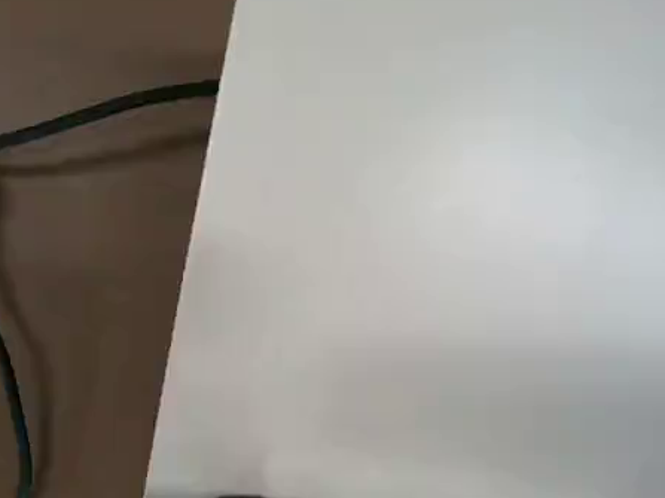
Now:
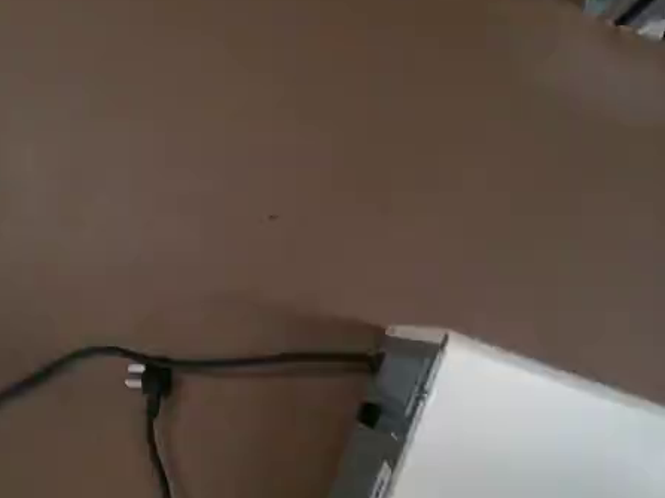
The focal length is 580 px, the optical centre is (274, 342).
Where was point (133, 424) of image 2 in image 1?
out of view
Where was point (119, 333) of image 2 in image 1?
out of view
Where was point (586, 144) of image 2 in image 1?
out of view
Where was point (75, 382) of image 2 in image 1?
out of view
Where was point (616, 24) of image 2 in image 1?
out of view
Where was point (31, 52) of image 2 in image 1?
out of view
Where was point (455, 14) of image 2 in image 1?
out of view
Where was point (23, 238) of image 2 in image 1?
out of view
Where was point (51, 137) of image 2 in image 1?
out of view
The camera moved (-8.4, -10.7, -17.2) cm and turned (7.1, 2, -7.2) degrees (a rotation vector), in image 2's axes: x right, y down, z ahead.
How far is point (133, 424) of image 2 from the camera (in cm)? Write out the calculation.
Same point in image 1: out of view, so can't triangulate
Depth ≈ 53.1 cm
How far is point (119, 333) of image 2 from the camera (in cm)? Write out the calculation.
Same point in image 1: out of view, so can't triangulate
Depth ≈ 52.8 cm
